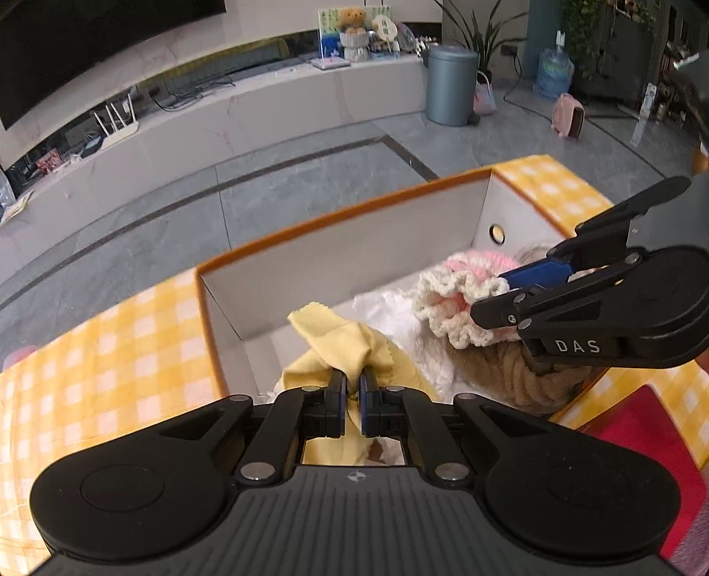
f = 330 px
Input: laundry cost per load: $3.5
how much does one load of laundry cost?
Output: $3.5 per load
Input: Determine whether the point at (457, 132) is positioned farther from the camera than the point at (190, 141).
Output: yes
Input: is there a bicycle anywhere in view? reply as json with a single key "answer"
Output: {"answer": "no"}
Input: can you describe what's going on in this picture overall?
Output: a robot gripper is reaching over an open box of cloths and soft items on a checked tablecloth, and another gripper comes in from the right. behind the table there's a grey tiled floor with a long pale ledge, a bin, some plants and a water bottle.
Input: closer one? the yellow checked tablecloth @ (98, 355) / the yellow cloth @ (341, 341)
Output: yellow cloth
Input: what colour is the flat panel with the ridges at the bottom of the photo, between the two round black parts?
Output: it's dark grey.
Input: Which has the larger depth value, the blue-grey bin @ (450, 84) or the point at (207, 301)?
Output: blue-grey bin @ (450, 84)
